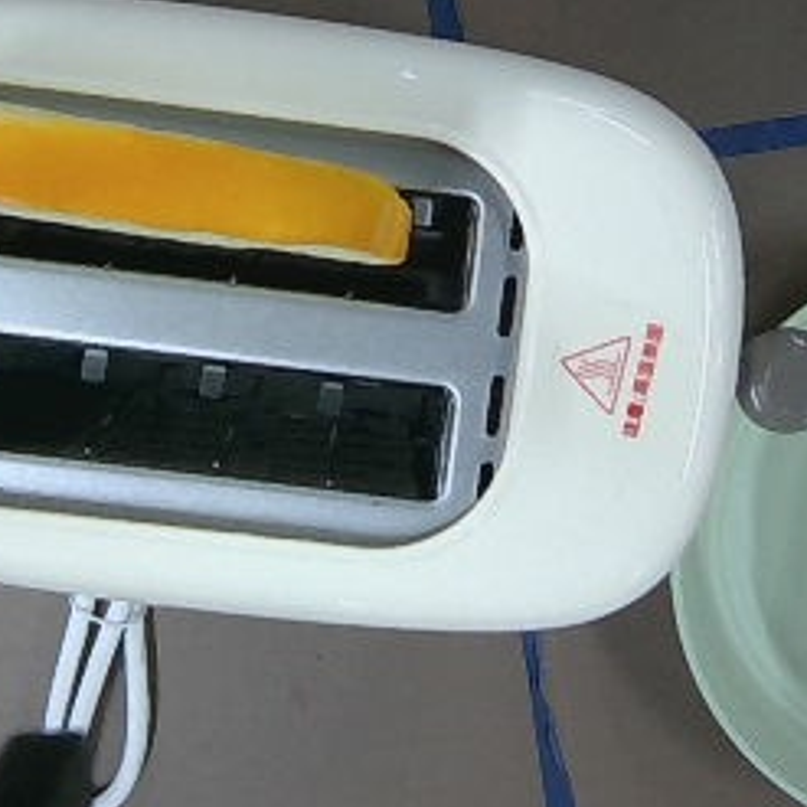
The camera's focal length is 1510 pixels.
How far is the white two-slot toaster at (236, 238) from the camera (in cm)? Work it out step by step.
Physical span ≈ 12.8 cm
Endpoints: (194, 604), (263, 17)
Span in the image = √((263 - 194)² + (604 - 17)²) = 591 px
Depth = focal length · physical span / span in the image = 1510 · 12.8 / 591 = 32.7 cm
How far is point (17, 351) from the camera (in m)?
0.395
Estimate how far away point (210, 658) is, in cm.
50.2
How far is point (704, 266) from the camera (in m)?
0.325
